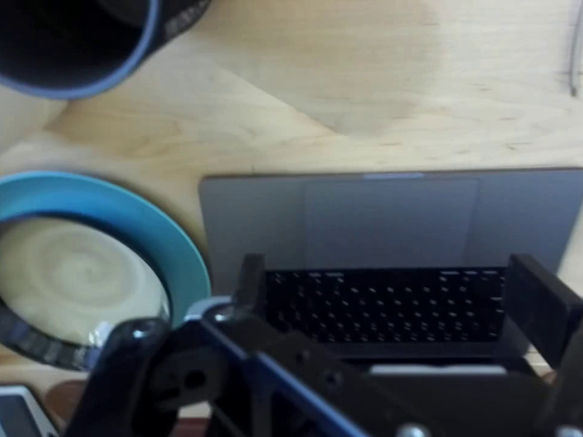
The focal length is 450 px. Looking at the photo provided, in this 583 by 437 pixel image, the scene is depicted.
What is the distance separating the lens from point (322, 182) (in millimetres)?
412

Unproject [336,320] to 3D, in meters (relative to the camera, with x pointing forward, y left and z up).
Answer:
(0.499, -0.051, -0.115)

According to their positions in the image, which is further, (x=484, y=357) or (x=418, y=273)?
(x=484, y=357)

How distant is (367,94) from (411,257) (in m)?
0.173

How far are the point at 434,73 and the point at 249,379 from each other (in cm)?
33.2

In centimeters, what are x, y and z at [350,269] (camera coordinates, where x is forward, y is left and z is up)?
(46.2, -6.2, -5.3)

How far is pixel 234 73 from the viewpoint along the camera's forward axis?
14.54 inches

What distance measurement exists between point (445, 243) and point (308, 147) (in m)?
0.169

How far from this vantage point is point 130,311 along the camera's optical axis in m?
0.485

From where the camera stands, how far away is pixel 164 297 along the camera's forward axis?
46.0 centimetres

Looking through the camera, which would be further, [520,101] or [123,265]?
[123,265]

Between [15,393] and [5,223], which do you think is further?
[15,393]

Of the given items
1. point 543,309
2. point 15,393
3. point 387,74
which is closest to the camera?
point 543,309

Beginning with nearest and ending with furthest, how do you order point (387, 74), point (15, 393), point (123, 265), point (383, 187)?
point (387, 74)
point (383, 187)
point (123, 265)
point (15, 393)

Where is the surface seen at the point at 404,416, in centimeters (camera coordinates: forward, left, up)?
(7.2, -1.8, -3.2)

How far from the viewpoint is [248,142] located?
0.401 m

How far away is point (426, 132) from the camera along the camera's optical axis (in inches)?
15.36

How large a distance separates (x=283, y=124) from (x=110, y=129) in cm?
15.3

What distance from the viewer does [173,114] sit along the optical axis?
0.390 meters

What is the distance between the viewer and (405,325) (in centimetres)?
49.9

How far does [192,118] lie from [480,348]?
0.405m

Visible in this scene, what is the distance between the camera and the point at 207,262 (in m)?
0.473

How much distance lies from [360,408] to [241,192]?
355 mm
